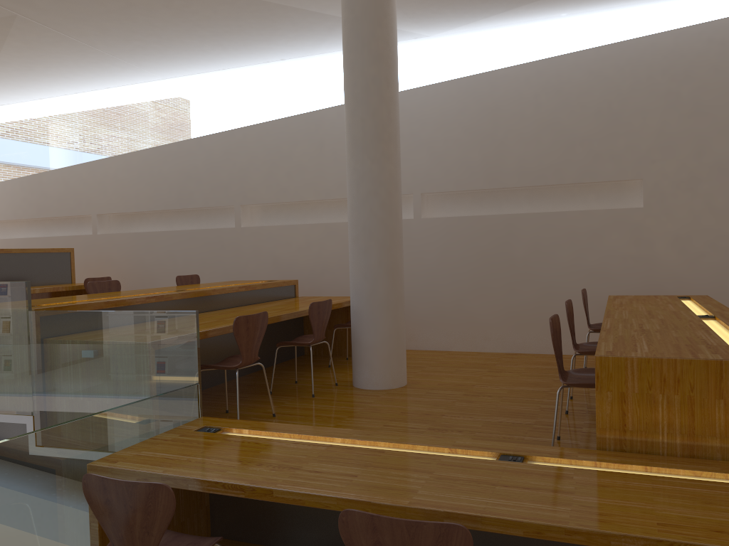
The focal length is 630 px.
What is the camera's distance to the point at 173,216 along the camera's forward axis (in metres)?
8.02

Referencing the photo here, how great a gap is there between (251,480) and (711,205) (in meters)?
4.96

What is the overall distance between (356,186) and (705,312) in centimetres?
255

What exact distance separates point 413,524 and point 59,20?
20.3 feet

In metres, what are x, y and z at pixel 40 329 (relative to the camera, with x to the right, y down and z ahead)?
(-1.82, 0.32, 3.55)

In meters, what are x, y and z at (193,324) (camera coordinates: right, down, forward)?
(-0.88, 0.26, 3.24)

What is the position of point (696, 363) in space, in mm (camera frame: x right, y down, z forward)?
(1260, 344, 2396)

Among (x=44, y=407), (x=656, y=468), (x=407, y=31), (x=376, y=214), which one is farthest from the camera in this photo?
(x=407, y=31)

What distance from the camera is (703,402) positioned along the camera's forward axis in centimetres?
239

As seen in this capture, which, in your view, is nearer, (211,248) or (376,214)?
(376,214)

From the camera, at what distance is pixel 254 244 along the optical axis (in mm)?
7339

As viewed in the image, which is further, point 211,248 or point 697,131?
point 211,248

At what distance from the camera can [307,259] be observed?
7.09 m

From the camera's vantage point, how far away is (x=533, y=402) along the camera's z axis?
4252 mm

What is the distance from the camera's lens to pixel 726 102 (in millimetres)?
5490

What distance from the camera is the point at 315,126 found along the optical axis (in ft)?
22.9

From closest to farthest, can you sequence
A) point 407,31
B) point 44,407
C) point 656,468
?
1. point 656,468
2. point 44,407
3. point 407,31

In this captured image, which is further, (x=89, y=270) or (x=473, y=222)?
(x=89, y=270)

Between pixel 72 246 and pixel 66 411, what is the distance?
18.0 ft

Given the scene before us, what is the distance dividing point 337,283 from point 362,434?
4.19m

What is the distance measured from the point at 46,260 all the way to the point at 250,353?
430 cm

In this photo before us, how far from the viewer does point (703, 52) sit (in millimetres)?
5543

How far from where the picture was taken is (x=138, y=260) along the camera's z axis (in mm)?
7986
